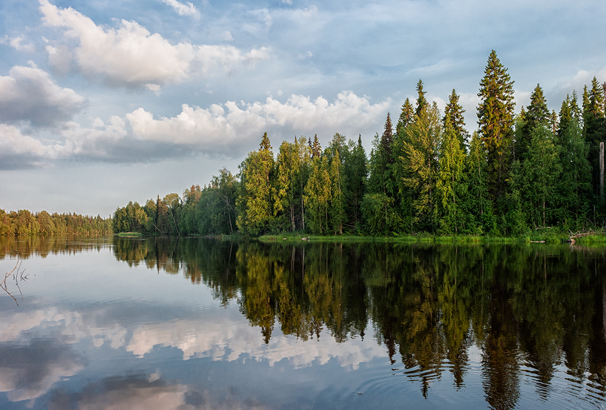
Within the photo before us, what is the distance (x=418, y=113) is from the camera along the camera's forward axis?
56.4 metres

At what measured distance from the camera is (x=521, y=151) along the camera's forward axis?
4864 centimetres

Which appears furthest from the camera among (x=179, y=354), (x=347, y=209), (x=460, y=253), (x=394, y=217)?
(x=347, y=209)

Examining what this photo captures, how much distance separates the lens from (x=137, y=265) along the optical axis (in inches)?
1096

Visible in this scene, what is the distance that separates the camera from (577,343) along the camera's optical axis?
7.77 meters

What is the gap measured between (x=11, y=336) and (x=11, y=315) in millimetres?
2994

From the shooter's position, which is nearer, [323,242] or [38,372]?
[38,372]

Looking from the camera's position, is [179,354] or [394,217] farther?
[394,217]

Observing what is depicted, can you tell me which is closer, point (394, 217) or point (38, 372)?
point (38, 372)

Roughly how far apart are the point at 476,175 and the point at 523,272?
34.0 metres

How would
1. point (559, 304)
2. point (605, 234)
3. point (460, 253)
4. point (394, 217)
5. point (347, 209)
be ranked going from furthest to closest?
point (347, 209)
point (394, 217)
point (605, 234)
point (460, 253)
point (559, 304)

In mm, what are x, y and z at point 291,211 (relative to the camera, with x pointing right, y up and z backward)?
(-2073, -1309, -67968)

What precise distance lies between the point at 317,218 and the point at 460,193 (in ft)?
72.7

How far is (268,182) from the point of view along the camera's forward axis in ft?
228

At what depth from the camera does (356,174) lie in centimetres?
6473

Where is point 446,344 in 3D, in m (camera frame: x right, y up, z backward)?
(3.10, -3.01, -7.92)

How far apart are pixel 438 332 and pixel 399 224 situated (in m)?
45.4

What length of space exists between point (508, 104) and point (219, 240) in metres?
54.4

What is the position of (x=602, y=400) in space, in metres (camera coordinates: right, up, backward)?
(4.33, -2.84, -5.22)

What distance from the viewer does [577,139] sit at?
44789 mm

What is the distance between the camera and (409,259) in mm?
26461

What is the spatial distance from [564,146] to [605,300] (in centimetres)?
4318

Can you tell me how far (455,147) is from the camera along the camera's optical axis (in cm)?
4865
